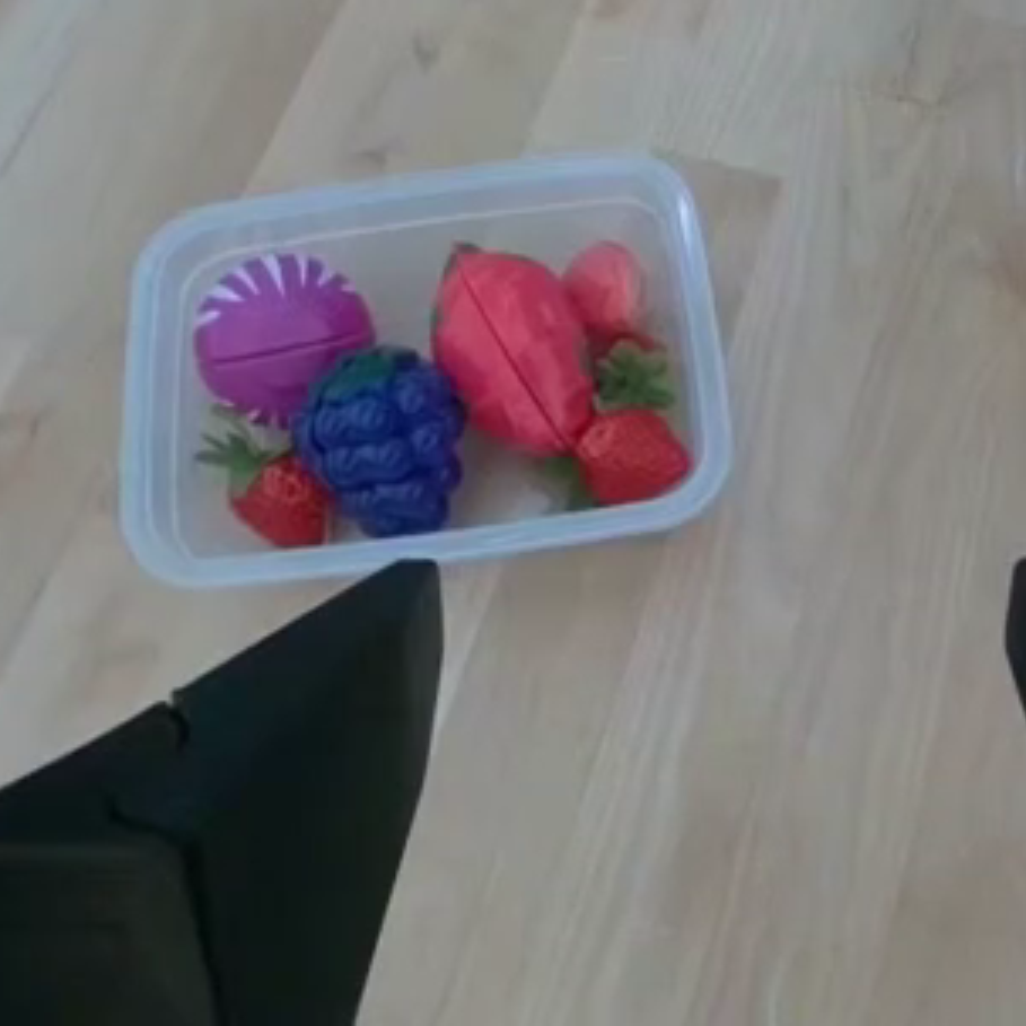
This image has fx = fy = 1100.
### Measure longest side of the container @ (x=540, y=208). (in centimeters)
around 17.3 centimeters

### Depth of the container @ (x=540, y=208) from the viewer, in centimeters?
around 35.0 centimeters

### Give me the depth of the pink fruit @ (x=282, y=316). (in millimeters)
around 333 millimeters

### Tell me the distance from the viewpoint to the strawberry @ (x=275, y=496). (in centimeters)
around 32.8 centimeters

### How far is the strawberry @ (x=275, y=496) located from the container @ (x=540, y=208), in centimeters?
around 12.1 centimeters

